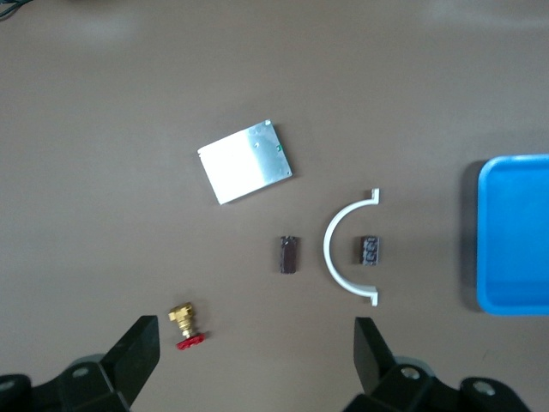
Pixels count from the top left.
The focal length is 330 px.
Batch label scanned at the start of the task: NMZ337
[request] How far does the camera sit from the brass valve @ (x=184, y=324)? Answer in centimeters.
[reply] 60 cm
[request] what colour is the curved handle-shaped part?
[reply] White
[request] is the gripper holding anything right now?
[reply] No, the jaws are open with nothing between them.
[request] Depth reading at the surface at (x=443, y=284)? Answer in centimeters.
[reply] 58 cm
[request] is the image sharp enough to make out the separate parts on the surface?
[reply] Yes, the parts are in reasonably clear focus.
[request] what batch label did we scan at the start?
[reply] The batch label scanned was NMZ337.
